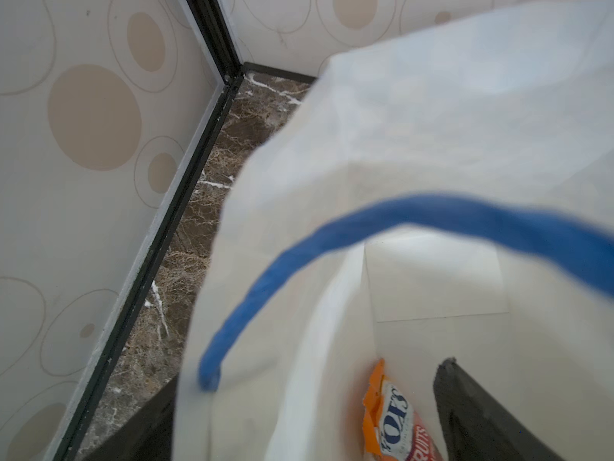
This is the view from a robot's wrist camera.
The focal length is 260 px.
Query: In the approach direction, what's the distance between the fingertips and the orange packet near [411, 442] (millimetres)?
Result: 68 mm.
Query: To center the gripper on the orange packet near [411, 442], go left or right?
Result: Right.
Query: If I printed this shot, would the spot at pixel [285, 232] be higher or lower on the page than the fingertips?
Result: Higher.
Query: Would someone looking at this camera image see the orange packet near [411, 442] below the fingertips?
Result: Yes.
